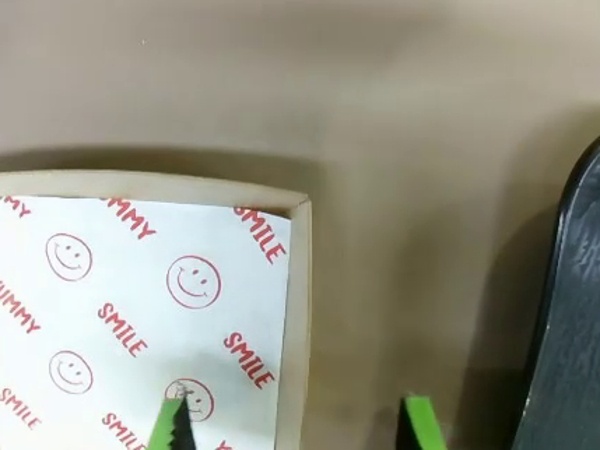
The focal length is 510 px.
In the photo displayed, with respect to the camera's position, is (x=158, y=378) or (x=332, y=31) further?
(x=158, y=378)

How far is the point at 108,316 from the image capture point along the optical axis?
163 mm

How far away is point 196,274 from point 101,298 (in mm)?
36

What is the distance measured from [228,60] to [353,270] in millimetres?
74

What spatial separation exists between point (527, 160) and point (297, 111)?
0.07 meters

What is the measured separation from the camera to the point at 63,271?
16.1cm

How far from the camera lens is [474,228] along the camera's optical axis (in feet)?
0.49

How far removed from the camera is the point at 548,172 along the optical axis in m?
0.15

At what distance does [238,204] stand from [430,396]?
0.295 feet

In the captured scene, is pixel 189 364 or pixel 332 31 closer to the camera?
pixel 332 31

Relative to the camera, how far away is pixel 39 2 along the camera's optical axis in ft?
0.48

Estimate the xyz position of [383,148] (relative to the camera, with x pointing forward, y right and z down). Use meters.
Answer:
(0.148, 0.025, -0.023)

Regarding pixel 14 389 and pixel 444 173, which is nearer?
pixel 444 173

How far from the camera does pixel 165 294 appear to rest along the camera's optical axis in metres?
0.16

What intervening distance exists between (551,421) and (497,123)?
10.4 centimetres

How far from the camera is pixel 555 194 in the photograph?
147 mm

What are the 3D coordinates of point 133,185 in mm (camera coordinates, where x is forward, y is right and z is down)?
(146, -50, -13)

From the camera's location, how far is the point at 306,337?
6.18 inches

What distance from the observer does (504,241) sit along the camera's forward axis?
151 mm

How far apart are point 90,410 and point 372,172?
0.13 m

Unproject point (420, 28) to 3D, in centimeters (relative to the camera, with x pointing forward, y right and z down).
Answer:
(14.2, 3.6, -5.9)
